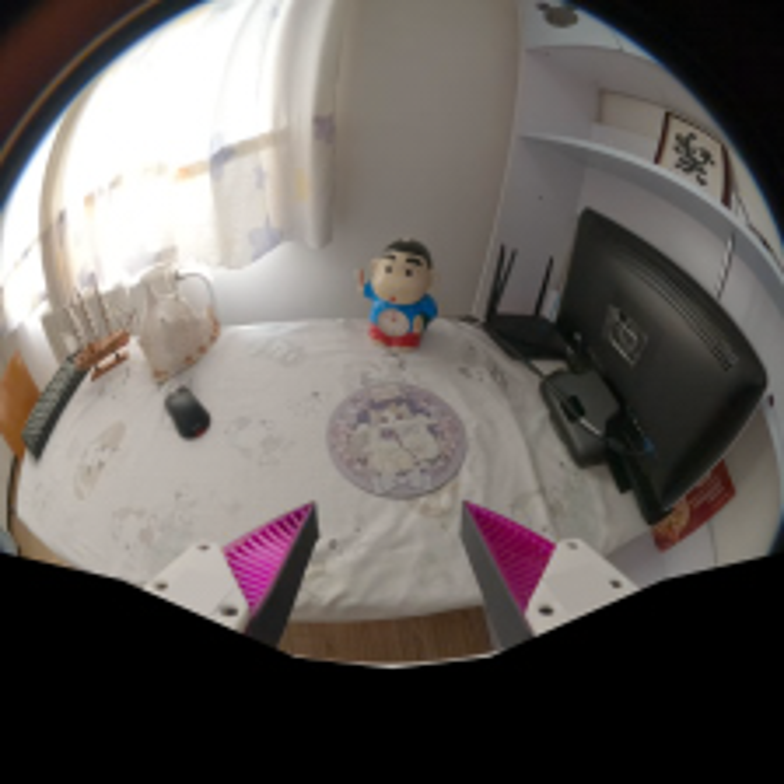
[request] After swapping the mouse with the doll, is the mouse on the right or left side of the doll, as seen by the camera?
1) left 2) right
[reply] 2) right
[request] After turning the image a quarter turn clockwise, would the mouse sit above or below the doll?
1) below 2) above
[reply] 2) above
